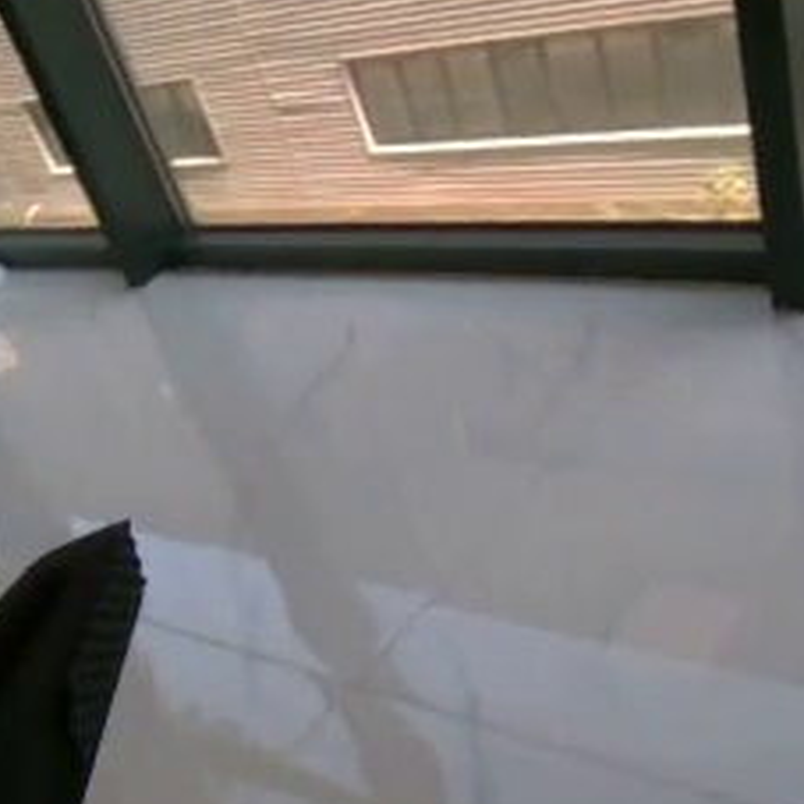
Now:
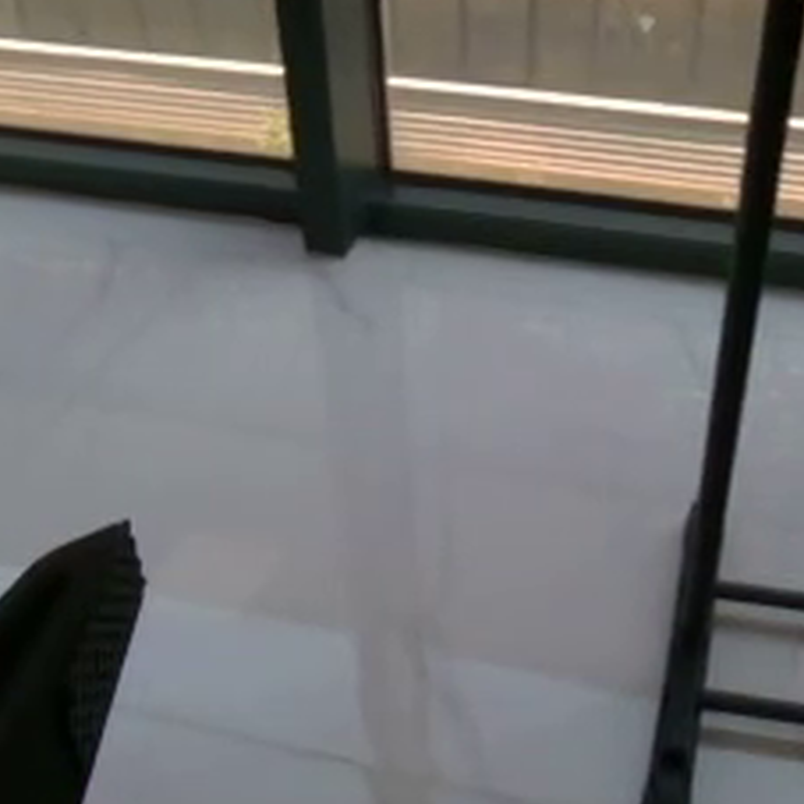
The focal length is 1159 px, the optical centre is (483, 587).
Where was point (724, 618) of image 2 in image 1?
out of view
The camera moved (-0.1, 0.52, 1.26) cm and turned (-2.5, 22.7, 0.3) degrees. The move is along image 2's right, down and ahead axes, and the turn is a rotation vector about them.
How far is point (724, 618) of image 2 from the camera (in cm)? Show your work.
Same point in image 1: out of view, so can't triangulate
Depth ≈ 106.6 cm
